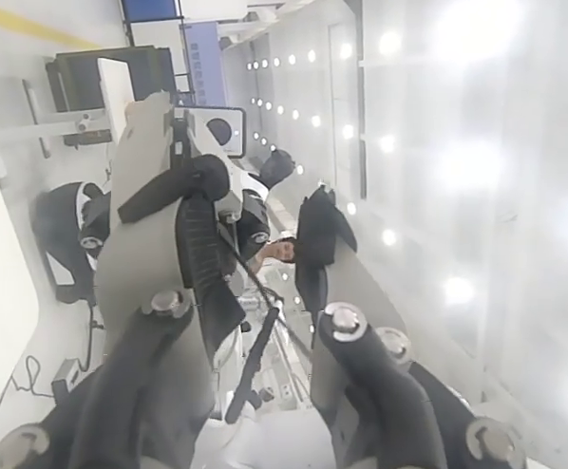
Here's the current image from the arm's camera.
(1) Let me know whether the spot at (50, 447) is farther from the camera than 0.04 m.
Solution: Yes
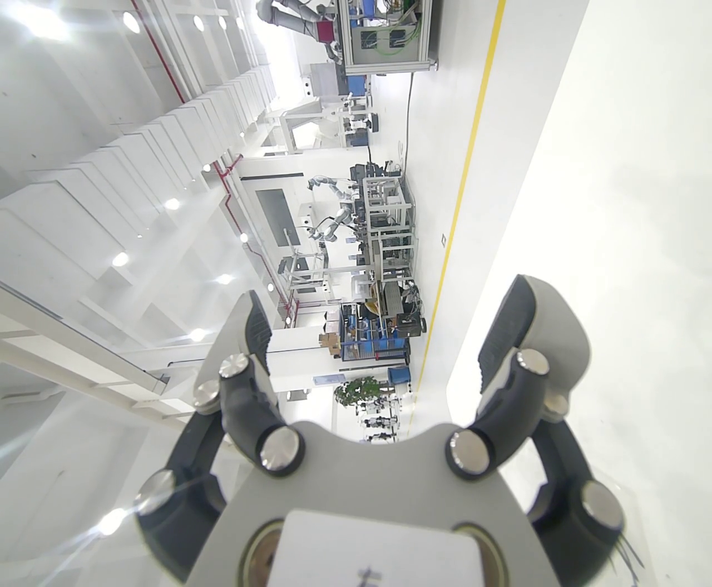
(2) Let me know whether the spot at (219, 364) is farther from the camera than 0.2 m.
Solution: No
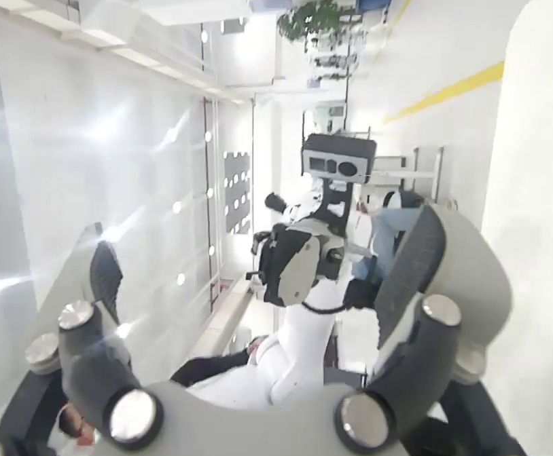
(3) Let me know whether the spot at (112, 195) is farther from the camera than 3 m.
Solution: Yes
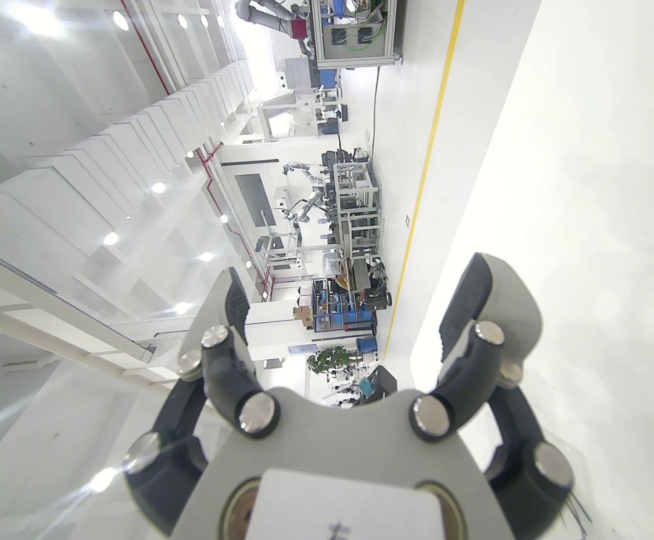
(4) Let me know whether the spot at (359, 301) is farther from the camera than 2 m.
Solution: Yes
